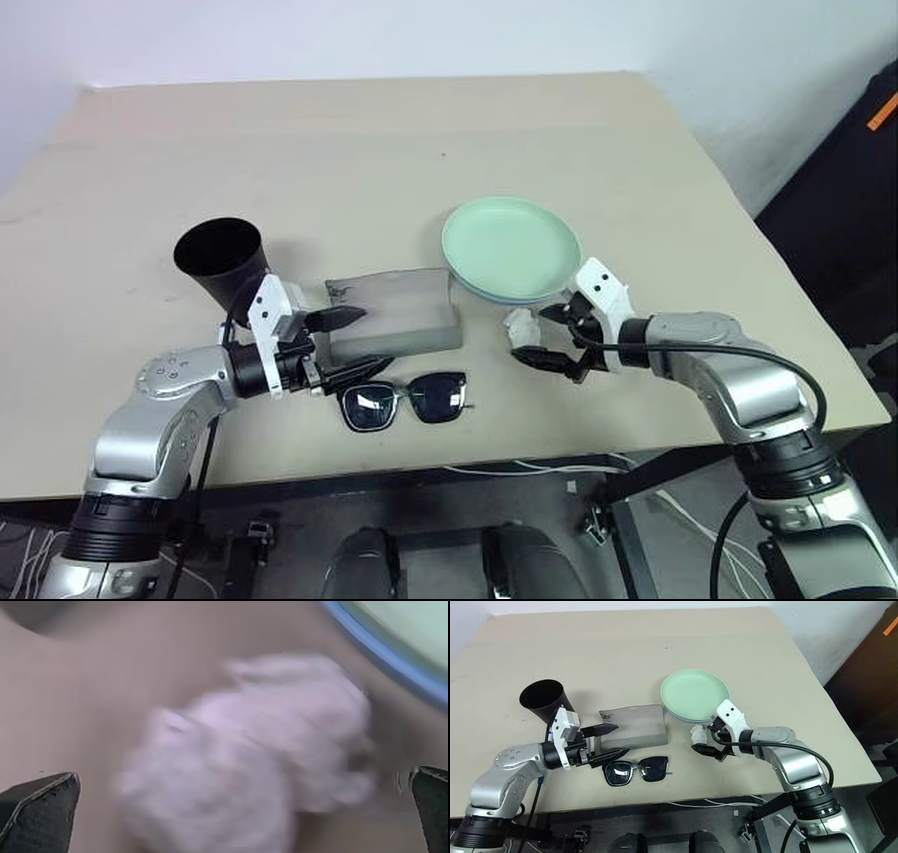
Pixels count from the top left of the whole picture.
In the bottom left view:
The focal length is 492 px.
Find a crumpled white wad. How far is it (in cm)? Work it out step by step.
Position in the image: (233, 770)
Edges: (142, 840), (362, 692)
Span in the image = √((362 − 142)² + (840 − 692)²) = 265 px
Actual span ≈ 5.6 cm
Depth = focal length × actual span / span in the image = 492 × 5.6 / 265 = 10.4 cm
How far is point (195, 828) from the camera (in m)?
0.096
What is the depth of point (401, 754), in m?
0.111
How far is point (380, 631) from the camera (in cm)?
11.5
